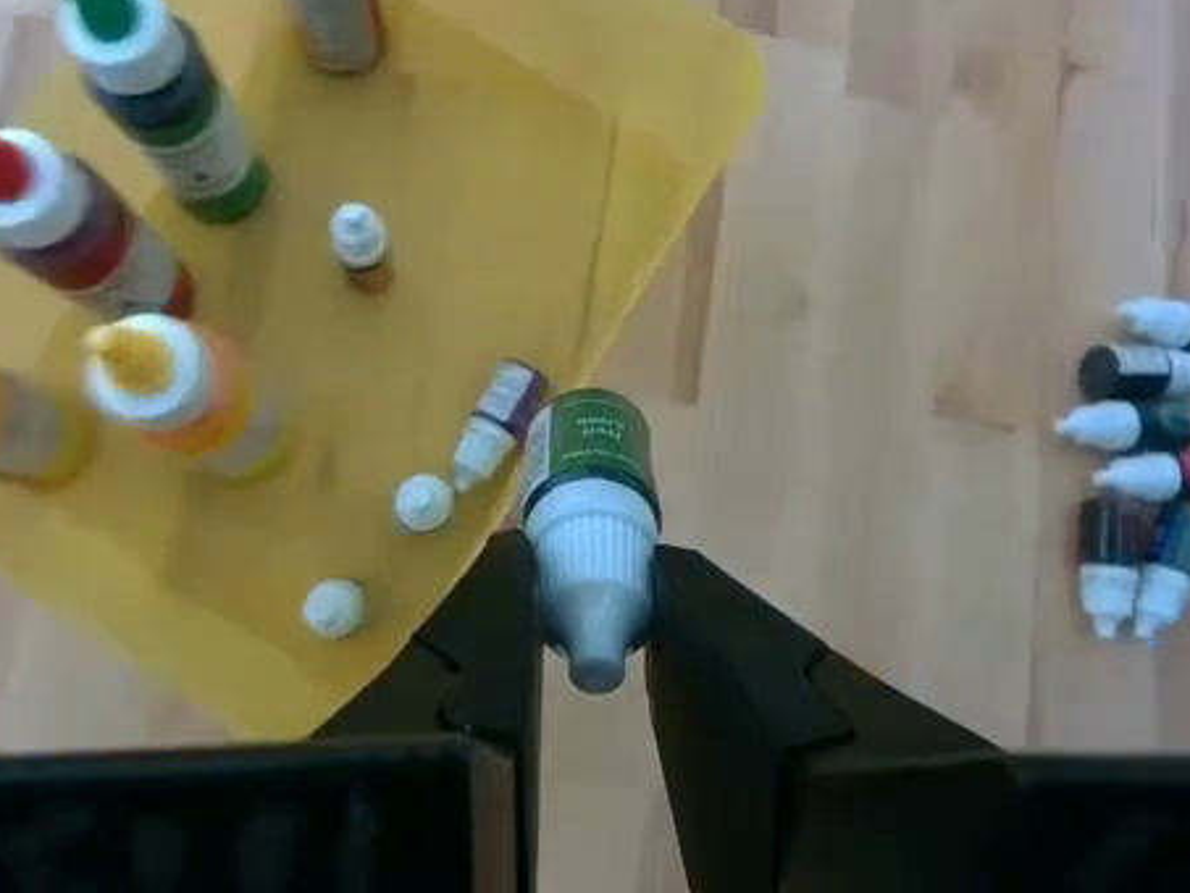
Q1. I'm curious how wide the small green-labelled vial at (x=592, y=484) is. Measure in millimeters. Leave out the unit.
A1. 16

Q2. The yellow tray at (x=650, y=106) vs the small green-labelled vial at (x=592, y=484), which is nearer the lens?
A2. small green-labelled vial

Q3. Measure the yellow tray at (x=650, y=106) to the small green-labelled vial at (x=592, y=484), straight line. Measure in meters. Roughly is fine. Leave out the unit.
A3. 0.25

